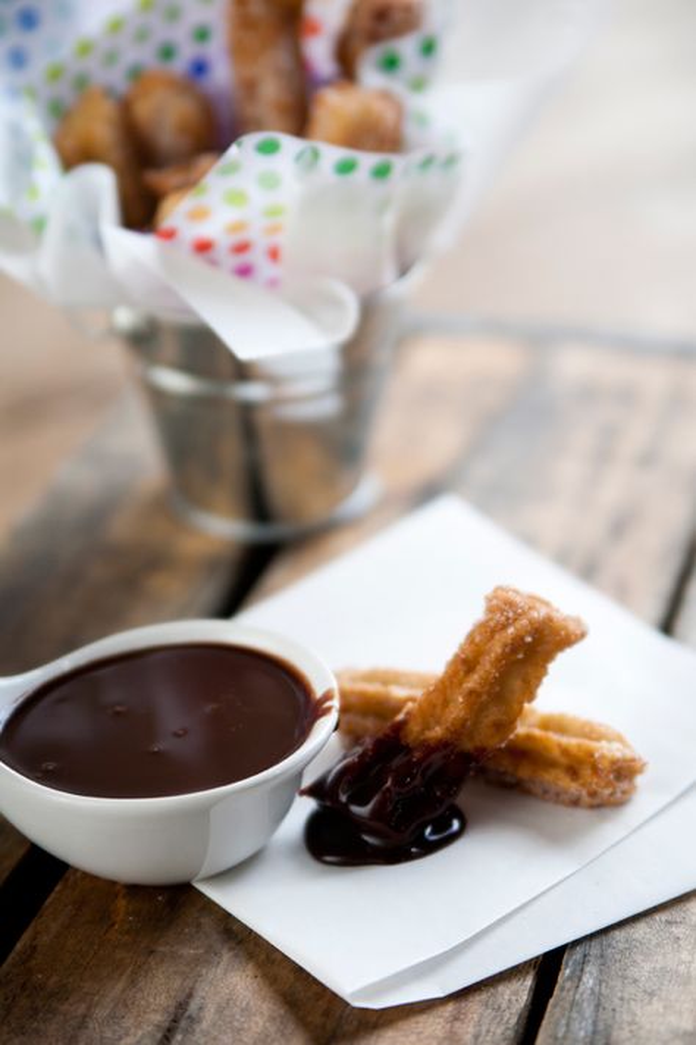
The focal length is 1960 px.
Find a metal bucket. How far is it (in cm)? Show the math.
Position in the image: (266, 422)
Edge pixels: (154, 419), (372, 425)
Span in pixels = √((372 − 154)² + (425 − 419)²) = 218 px
True span ≈ 8.1 cm
Depth = focal length × true span ÷ span in pixels = 1960 × 8.1 ÷ 218 = 72.8 cm
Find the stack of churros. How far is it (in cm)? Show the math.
Position in the image: (495, 709)
Edge pixels: (345, 670), (642, 762)
Span in pixels = √((642 − 345)² + (762 − 670)²) = 311 px
True span ≈ 8.8 cm
Depth = focal length × true span ÷ span in pixels = 1960 × 8.8 ÷ 311 = 55.5 cm
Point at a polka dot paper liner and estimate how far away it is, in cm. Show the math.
Position in the image: (275, 193)
Edge pixels: (157, 234), (457, 152)
Span in pixels = √((457 − 157)² + (234 − 152)²) = 311 px
True span ≈ 10.1 cm
Depth = focal length × true span ÷ span in pixels = 1960 × 10.1 ÷ 311 = 63.7 cm
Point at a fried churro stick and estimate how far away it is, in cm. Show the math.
Position in the image: (523, 757)
Edge pixels: (341, 690), (635, 781)
Span in pixels = √((635 − 341)² + (781 − 690)²) = 308 px
True span ≈ 8.8 cm
Depth = focal length × true span ÷ span in pixels = 1960 × 8.8 ÷ 308 = 56.0 cm
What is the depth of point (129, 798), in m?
0.513
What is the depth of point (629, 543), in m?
0.713
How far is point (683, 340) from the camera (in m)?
0.876
